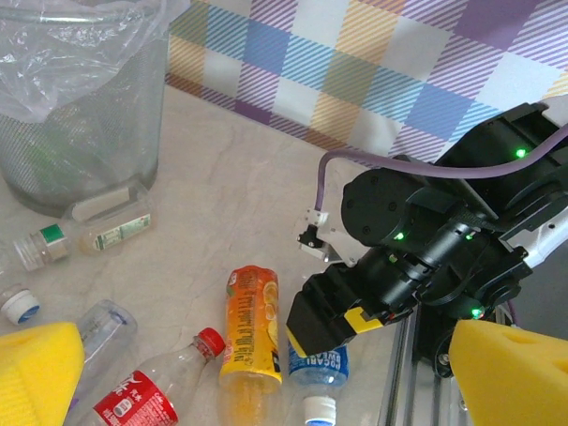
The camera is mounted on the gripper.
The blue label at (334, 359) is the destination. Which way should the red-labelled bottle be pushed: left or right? right
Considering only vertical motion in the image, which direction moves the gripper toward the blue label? down
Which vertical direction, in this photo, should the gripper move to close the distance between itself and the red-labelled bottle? down
